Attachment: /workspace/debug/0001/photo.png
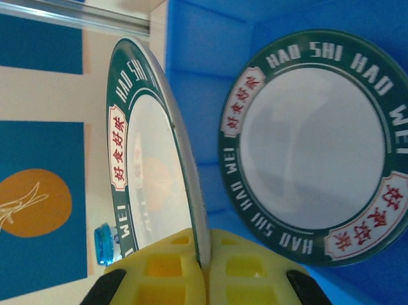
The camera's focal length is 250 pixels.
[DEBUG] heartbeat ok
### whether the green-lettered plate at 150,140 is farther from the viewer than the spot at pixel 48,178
no

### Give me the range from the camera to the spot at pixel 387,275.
approx. 16.4cm

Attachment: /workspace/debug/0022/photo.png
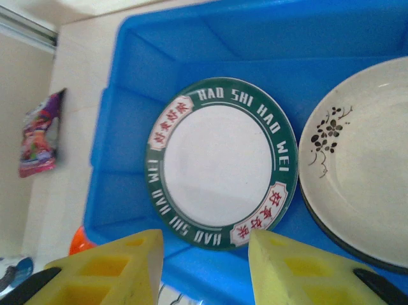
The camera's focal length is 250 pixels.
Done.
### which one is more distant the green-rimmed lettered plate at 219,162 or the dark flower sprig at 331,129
the green-rimmed lettered plate

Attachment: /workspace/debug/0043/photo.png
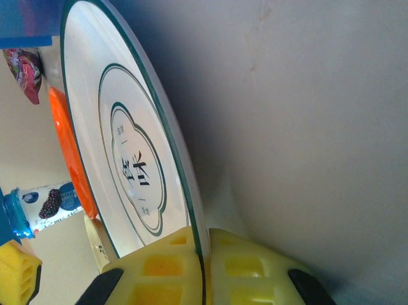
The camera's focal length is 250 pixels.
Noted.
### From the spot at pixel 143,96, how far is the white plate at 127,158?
approx. 5.3cm

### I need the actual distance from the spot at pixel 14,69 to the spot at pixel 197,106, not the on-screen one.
approx. 45.3cm

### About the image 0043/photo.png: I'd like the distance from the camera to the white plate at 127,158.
approx. 14.6cm

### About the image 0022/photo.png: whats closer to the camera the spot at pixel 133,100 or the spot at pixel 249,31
the spot at pixel 249,31

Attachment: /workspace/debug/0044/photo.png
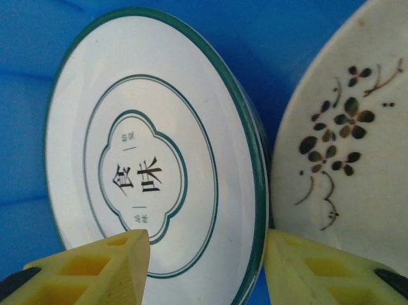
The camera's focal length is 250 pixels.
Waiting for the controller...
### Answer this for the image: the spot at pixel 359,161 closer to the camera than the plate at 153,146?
yes

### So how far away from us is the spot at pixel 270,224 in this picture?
approx. 10.1cm

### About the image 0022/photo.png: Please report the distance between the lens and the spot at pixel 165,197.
approx. 29.5cm

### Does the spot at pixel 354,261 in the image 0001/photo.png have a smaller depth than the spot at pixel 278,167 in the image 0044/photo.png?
no

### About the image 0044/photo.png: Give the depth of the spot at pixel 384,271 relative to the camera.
approx. 6.2cm

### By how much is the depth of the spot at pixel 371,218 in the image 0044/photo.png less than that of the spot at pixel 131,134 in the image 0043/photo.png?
3.8cm

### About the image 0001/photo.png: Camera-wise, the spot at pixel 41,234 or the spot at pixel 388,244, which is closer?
the spot at pixel 388,244

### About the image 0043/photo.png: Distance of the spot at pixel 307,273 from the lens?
approx. 6.4cm

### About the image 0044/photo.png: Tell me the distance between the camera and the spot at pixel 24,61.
approx. 17.5cm

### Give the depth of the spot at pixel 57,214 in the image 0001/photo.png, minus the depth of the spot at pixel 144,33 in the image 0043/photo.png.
48.5cm

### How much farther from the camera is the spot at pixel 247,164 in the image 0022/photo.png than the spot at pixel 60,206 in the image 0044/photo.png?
5.9cm

